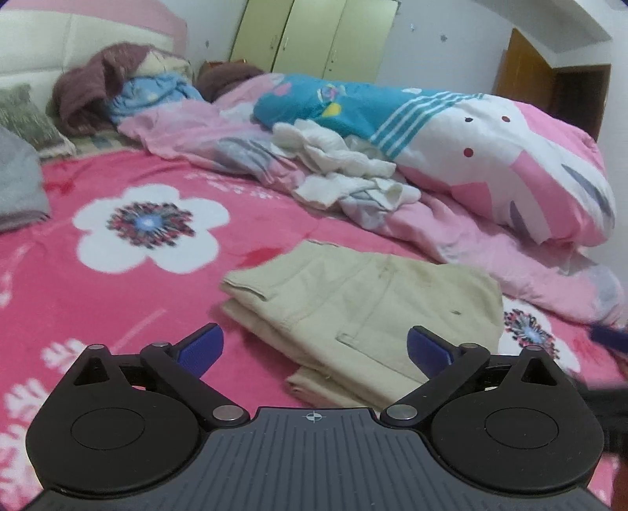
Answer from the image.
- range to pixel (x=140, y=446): 1.8 inches
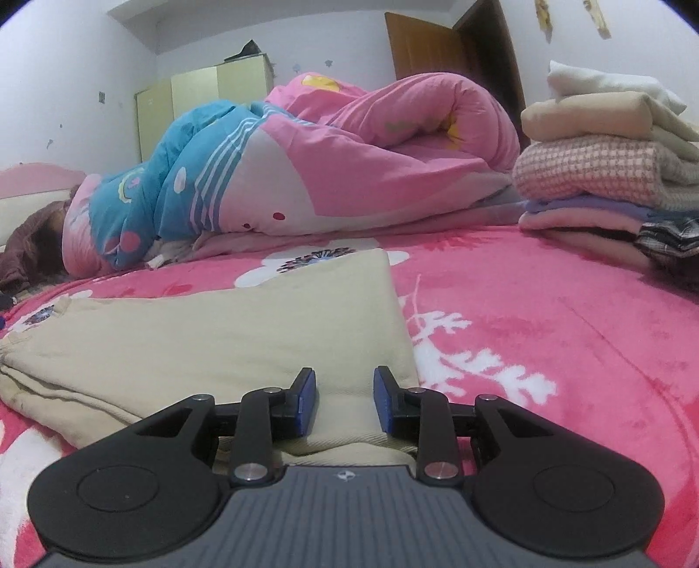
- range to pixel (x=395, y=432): 3.7 inches
